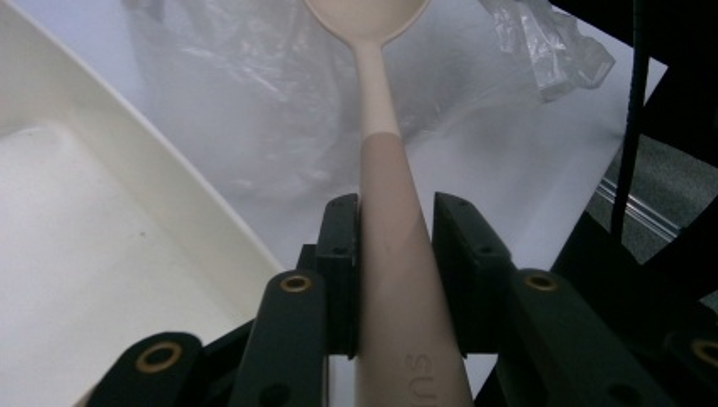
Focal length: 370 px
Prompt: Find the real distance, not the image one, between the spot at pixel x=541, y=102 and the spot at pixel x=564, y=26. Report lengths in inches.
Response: 5.3in

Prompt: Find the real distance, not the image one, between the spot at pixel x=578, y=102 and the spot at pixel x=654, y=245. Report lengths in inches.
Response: 46.3in

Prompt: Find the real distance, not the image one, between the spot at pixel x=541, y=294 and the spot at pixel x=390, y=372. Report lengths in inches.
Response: 1.2in

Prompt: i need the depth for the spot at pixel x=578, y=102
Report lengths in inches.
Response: 14.2in

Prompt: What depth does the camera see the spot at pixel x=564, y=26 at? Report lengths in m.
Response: 0.413m

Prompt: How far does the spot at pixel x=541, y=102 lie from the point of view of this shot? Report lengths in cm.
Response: 35.0cm

